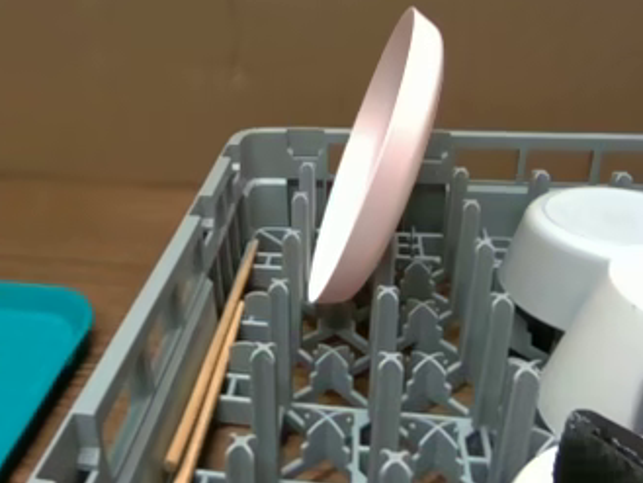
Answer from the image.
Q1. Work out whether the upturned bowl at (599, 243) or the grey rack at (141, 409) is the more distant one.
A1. The upturned bowl

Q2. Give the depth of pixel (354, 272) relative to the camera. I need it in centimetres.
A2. 33.3 centimetres

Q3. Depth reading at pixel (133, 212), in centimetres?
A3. 59.9 centimetres

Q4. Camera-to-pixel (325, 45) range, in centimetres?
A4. 57.1 centimetres

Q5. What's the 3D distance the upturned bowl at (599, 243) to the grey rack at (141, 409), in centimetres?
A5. 24.3 centimetres

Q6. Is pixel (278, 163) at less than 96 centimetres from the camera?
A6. Yes

